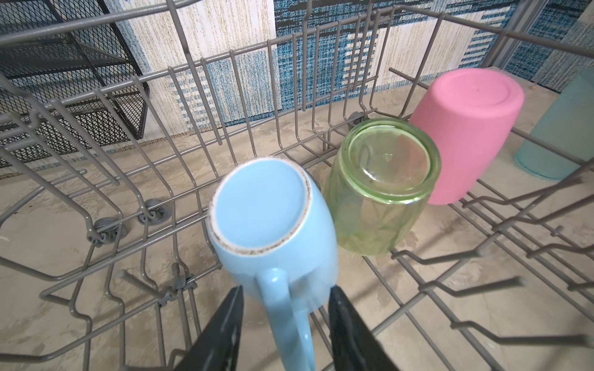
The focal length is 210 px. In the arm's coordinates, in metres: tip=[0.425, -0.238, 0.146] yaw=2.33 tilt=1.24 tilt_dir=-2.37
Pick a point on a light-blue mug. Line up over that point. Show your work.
Light-blue mug: at (269, 222)
Spot straight below the gripper: (283, 299)
Error right in the picture ≈ -0.006 m
Error up in the picture ≈ 0.028 m
Picture right, in the arm's axes = (cos(yaw), sin(yaw)) = (cos(2.33), sin(2.33)) = (-0.688, 0.725)
Picture up, in the arm's axes = (-sin(yaw), cos(yaw)) = (-0.725, -0.688)
Move = error right × picture right + error up × picture up = -0.006 × (-0.688, 0.725) + 0.028 × (-0.725, -0.688) = (-0.016, -0.024) m
Goal = tip + move = (0.425, -0.238) + (-0.016, -0.024) = (0.409, -0.262) m
Distance to move = √((-0.016)² + (-0.024)²) = 0.029 m
Lined up already (within 0.02 m)? 0.029 ≥ 0.02, so no
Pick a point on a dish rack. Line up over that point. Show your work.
Dish rack: at (106, 231)
Spot straight below the gripper: (283, 299)
Error right in the picture ≈ -0.211 m
Error up in the picture ≈ 0.101 m
Picture right, in the arm's axes = (cos(yaw), sin(yaw)) = (cos(2.33), sin(2.33)) = (-0.688, 0.725)
Picture up, in the arm's axes = (-sin(yaw), cos(yaw)) = (-0.725, -0.688)
Move = error right × picture right + error up × picture up = -0.211 × (-0.688, 0.725) + 0.101 × (-0.725, -0.688) = (0.072, -0.222) m
Goal = tip + move = (0.425, -0.238) + (0.072, -0.222) = (0.497, -0.460) m
Distance to move = √(0.072² + (-0.222)²) = 0.233 m
Lined up already (within 0.02 m)? 0.233 ≥ 0.02, so no
